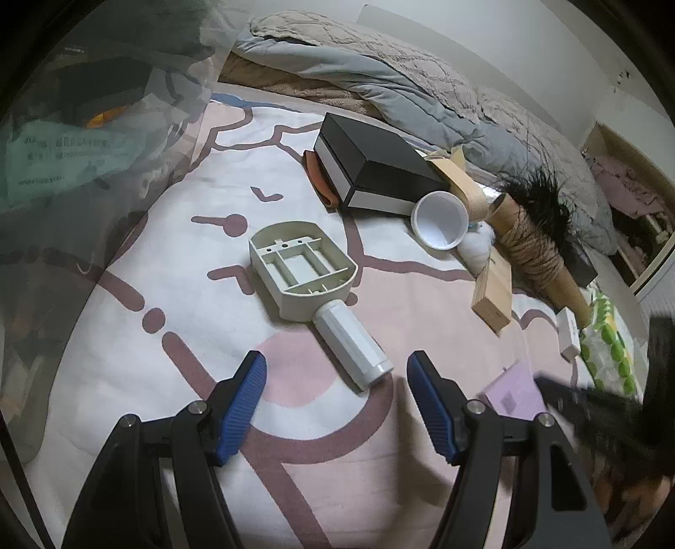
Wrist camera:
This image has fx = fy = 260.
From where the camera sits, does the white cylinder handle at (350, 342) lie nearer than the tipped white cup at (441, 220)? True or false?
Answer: true
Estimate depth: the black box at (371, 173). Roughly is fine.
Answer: 18 cm
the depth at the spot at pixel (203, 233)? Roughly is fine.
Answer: 16 cm
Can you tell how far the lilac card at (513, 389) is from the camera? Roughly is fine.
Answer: 14 cm
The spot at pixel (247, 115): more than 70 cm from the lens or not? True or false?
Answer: false
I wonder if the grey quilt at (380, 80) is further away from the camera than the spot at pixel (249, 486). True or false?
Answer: true
